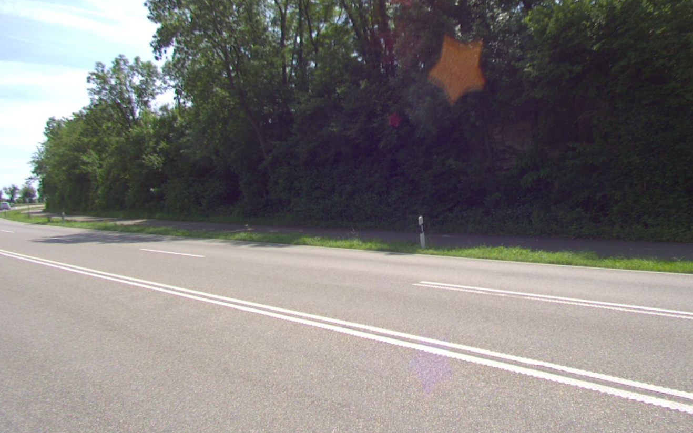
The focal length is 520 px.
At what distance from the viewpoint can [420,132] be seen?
71.1 feet

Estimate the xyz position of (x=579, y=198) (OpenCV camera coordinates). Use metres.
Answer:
(9.15, -0.68, 19.96)

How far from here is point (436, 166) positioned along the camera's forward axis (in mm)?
23818

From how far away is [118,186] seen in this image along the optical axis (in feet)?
187

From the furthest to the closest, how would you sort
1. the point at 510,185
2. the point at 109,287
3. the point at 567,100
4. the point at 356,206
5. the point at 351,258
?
the point at 356,206
the point at 510,185
the point at 567,100
the point at 351,258
the point at 109,287

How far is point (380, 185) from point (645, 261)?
1549 cm

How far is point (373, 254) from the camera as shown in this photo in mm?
15094

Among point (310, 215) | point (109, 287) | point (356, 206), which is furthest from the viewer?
point (310, 215)

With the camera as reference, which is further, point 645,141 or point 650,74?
point 645,141

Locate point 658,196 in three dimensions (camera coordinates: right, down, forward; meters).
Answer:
(10.68, -0.67, 17.27)

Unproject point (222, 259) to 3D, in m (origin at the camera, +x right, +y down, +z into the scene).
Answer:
(-3.39, 1.14, 14.81)

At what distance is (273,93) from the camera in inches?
1373

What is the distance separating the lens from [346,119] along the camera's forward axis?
27.3 m

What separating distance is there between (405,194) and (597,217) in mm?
9046

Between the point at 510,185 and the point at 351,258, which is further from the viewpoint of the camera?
the point at 510,185

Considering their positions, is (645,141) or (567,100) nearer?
(645,141)

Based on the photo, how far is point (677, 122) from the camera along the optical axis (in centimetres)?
1626

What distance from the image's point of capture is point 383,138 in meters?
25.5

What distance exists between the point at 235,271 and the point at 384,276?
3642 mm

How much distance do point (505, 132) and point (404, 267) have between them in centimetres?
1419

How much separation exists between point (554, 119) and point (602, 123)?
18.0 feet

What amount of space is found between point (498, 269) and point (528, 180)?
40.6 ft

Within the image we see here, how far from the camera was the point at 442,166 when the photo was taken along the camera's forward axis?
24.0m
